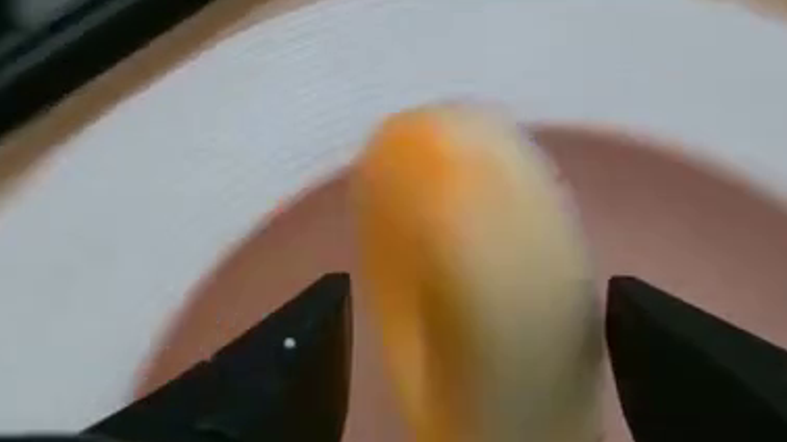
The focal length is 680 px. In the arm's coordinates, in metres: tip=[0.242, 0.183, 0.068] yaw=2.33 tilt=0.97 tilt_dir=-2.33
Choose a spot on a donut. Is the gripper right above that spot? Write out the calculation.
Donut: pixel (479, 313)
Going straight down, the gripper lands at: (484, 312)
Gap right in the picture ≈ -0.001 m
Gap up in the picture ≈ -0.004 m
Picture right, in the arm's axes = (cos(yaw), sin(yaw)) = (cos(2.33), sin(2.33)) = (-0.688, 0.725)
Picture up, in the arm's axes = (-sin(yaw), cos(yaw)) = (-0.725, -0.688)
Move = gap right · picture right + gap up · picture up = -0.001 · (-0.688, 0.725) + (-0.004) · (-0.725, -0.688) = (0.004, 0.002) m
New position = tip + move = (0.242, 0.183) + (0.004, 0.002) = (0.246, 0.185) m
Distance to move = √(0.004² + 0.002²) = 0.004 m
Lined up (within 0.02 m)? 0.004 < 0.02, so yes
